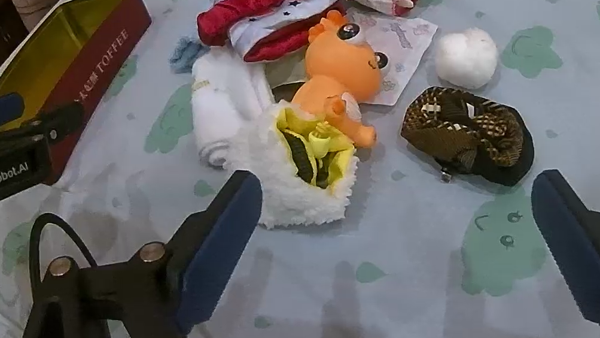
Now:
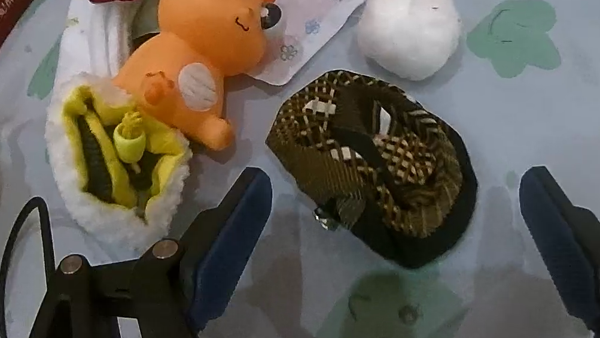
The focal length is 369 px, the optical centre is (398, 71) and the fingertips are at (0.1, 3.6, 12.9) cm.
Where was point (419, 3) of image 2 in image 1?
[472, 39]
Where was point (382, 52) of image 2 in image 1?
[456, 72]
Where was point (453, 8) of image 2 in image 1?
[491, 39]
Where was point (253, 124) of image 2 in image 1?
[380, 132]
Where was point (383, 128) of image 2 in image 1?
[471, 113]
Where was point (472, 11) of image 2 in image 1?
[499, 41]
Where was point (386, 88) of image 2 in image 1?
[463, 93]
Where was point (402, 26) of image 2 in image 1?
[466, 54]
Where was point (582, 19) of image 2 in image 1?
[573, 32]
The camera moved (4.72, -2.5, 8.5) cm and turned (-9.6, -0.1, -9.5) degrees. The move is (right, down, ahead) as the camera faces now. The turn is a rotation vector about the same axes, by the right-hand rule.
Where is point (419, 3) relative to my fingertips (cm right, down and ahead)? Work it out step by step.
Same point in image 1: (472, 39)
Lens distortion: small
Corrected for the turn = (472, 39) rotated by (9.6, 0.1, 9.5) degrees = (484, -11)
Disparity in x = 484 - 419 = 65 px
Pixels from centre = 484 - 398 = 86 px
Depth = (focal length * move right - pixels from centre * move ahead) / disparity = (369 * 4.72 - 86 * 8.5) / 65 = (1741.68 - 731) / 65 = 1010.68 / 65 = 15.5 cm
Right of the camera = (x - centre x) * depth / focal length = (419 - 398) * 15.5 / 369 = 0.9 cm
Down from the camera = (y - centre y) * depth / focal length = (3 - 71) * 15.5 / 369 = -2.9 cm
From the fingertips = (right, down, depth) - fingertips = (0.9, -2.9, 15.5) - (0.1, 3.6, 12.9) = (0.8, -6.5, 2.6) cm
Between the fingers? no
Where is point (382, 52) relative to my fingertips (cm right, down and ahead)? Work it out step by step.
Same point in image 1: (456, 72)
Lens distortion: small
Corrected for the turn = (456, 72) rotated by (9.6, 0.1, 9.5) degrees = (462, 20)
Disparity in x = 462 - 382 = 80 px
Pixels from centre = 462 - 398 = 64 px
Depth = (focal length * move right - pixels from centre * move ahead) / disparity = (369 * 4.72 - 64 * 8.5) / 80 = (1741.68 - 544) / 80 = 1197.68 / 80 = 15.0 cm
Right of the camera = (x - centre x) * depth / focal length = (382 - 398) * 15.0 / 369 = -0.7 cm
Down from the camera = (y - centre y) * depth / focal length = (52 - 71) * 15.0 / 369 = -0.8 cm
From the fingertips = (right, down, depth) - fingertips = (-0.7, -0.8, 15.0) - (0.1, 3.6, 12.9) = (-0.8, -4.4, 2.1) cm
Between the fingers? no
